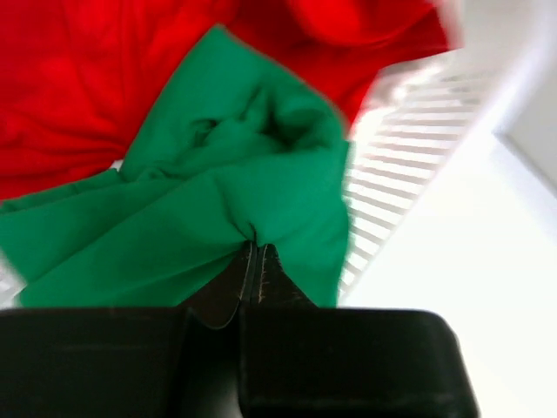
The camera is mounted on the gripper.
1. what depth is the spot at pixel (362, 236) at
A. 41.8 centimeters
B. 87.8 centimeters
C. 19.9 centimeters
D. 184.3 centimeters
C.
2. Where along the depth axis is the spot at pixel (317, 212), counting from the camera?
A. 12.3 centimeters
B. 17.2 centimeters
B.
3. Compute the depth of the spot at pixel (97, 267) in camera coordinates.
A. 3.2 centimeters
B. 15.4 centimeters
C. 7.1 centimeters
B.
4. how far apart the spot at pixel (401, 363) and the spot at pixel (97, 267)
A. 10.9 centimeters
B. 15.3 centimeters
B.
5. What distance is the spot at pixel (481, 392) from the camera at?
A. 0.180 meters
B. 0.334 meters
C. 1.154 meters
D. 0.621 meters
B.
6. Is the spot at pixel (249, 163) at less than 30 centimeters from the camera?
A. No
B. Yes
B.
